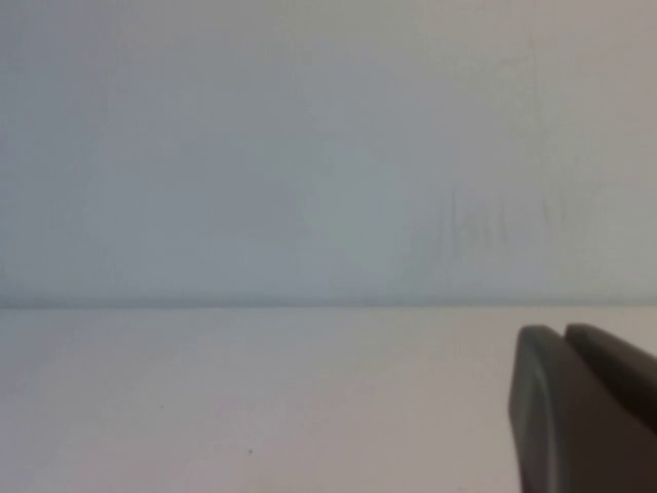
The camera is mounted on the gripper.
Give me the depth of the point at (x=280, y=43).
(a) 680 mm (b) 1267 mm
a

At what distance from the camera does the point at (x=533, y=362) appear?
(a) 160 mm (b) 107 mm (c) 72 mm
b

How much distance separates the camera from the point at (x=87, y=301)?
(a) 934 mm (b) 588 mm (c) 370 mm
a

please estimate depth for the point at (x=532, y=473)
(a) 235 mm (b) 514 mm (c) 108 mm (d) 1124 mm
c

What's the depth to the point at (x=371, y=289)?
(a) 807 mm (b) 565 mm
a

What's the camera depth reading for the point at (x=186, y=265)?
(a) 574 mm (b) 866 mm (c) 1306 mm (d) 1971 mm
b

